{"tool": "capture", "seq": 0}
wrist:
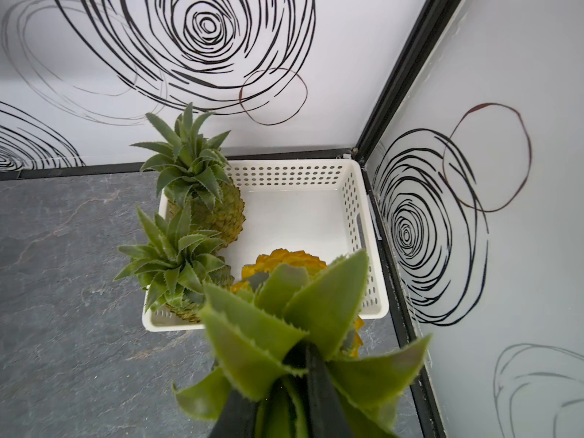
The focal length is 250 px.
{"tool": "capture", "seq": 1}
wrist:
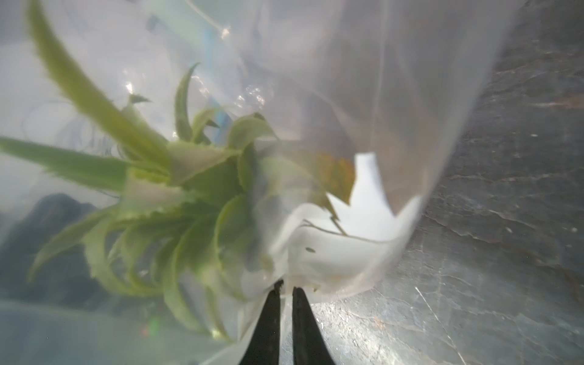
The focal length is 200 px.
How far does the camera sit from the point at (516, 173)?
14.8 cm.
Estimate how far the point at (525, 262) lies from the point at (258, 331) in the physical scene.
Approximately 18.3 cm.
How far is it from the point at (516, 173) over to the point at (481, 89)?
Straight line: 7.0 cm.
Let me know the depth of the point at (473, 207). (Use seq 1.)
15.8 cm from the camera.
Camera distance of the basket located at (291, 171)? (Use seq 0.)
The camera is 45.4 cm from the basket located at (291, 171).
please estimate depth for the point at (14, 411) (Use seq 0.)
32.7 cm, roughly.
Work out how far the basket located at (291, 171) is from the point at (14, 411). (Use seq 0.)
Somewhere around 53.1 cm.
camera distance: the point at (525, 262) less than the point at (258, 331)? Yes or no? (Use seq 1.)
No
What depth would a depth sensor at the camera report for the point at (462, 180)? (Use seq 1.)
The camera is 16.6 cm from the point at (462, 180).
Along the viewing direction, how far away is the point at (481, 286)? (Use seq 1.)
Around 14.8 cm.
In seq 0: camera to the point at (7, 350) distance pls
Approximately 35.3 cm.
